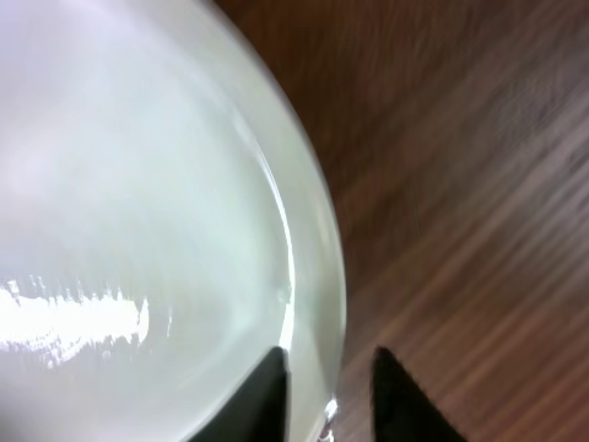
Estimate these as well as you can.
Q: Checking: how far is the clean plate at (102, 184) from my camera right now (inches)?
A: 4.6 inches
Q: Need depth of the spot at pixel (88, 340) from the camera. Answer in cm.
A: 13.2 centimetres
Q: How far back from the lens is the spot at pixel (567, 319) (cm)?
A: 11.7 centimetres
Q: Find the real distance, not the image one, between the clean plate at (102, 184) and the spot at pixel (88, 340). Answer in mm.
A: 52 millimetres
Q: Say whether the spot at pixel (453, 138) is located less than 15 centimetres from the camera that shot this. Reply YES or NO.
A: YES
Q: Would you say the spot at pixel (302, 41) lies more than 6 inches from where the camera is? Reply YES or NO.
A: NO
